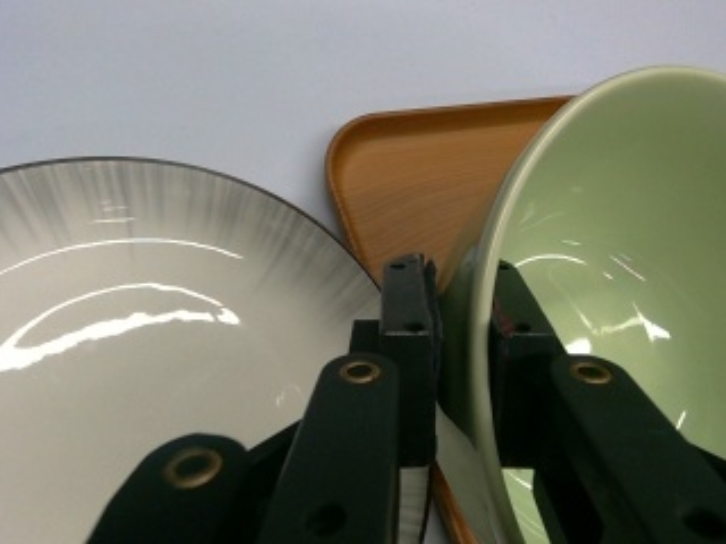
Input: Does the grey-streaked white plate at [110, 341] appear closer to the camera than point [463, 395] in this picture?
Output: no
Input: Length of the straight line joining point [284, 85] and point [307, 298] (m)? Round it.
Output: 0.11
Input: Compare point [309, 268] with point [688, 48]: which one is closer to the camera?
Output: point [309, 268]
Input: Could you tell me how far apart point [463, 395] and the grey-streaked white plate at [110, 341] really are (m)? Round it.
Output: 0.13
Input: What depth does the camera see point [307, 298] at (m)? Round it.
Output: 0.19
